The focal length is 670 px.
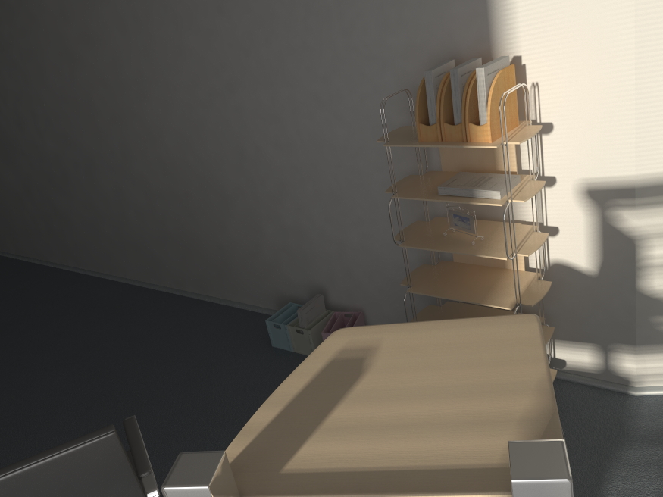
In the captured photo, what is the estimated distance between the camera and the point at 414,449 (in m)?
1.02

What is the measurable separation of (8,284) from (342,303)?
3647mm

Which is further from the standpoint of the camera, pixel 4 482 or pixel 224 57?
pixel 224 57

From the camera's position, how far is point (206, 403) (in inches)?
152

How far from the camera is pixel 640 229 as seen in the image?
290cm

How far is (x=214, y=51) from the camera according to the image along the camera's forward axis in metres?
3.98

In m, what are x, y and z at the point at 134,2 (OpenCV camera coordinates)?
(-1.22, -1.53, 4.22)

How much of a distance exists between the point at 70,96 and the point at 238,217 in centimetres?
172

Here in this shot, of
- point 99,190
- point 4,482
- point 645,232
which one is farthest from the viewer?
point 99,190

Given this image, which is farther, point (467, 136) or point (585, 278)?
point (585, 278)

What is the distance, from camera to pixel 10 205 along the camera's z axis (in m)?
6.50

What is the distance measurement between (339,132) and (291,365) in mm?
1421

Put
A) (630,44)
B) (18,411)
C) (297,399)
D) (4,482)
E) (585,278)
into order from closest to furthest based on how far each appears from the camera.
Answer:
(297,399), (4,482), (630,44), (585,278), (18,411)

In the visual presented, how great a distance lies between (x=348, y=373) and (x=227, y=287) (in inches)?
148

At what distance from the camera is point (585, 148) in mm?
2891

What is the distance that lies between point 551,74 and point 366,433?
2.23 m

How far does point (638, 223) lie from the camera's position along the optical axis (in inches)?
114

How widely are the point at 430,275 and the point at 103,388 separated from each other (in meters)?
2.24

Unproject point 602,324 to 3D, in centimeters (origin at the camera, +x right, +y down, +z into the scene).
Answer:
(130, 37, 320)

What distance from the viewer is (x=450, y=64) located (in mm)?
2907

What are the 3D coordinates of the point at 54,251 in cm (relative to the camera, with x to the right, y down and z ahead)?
(-261, 3, 637)

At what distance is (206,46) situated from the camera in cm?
401

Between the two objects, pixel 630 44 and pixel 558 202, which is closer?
pixel 630 44
